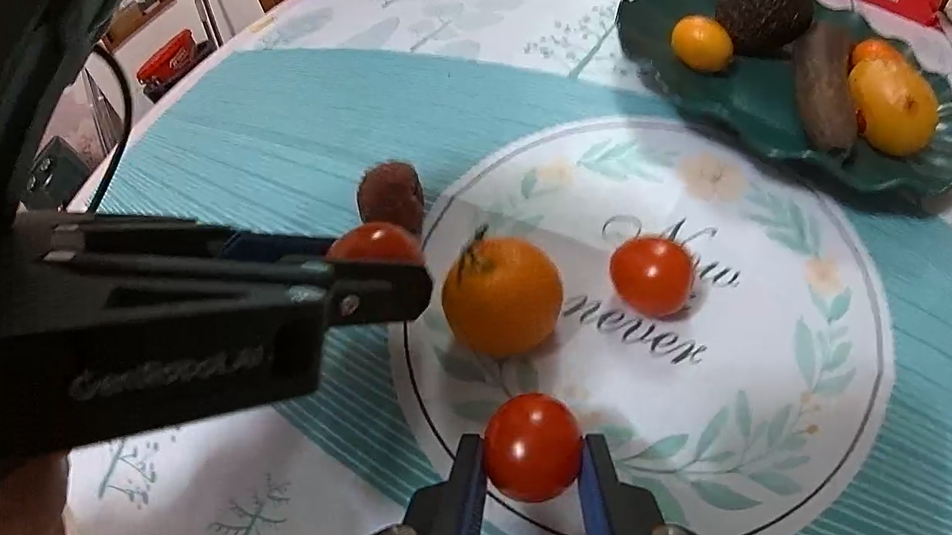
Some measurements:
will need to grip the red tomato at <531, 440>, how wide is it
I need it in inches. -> That'd be about 0.9 inches.
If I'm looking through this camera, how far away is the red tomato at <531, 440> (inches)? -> The camera is 4.2 inches from the red tomato at <531, 440>.
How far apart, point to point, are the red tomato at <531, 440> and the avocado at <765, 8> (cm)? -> Roughly 26.5 centimeters in a straight line.
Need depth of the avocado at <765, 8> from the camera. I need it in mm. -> About 198 millimeters.
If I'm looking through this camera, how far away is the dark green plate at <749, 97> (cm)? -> It's 21.4 centimeters away.
